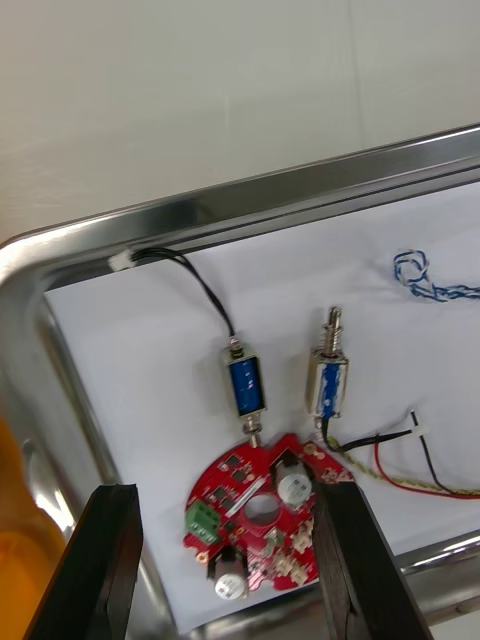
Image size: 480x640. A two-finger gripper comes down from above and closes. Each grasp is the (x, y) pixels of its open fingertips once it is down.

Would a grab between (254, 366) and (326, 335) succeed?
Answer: No

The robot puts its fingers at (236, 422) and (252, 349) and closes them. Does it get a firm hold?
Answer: No

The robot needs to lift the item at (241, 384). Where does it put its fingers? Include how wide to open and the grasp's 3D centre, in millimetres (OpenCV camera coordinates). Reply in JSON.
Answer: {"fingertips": [[204, 396], [283, 377]], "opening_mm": 38, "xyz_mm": [7, 36, 185]}

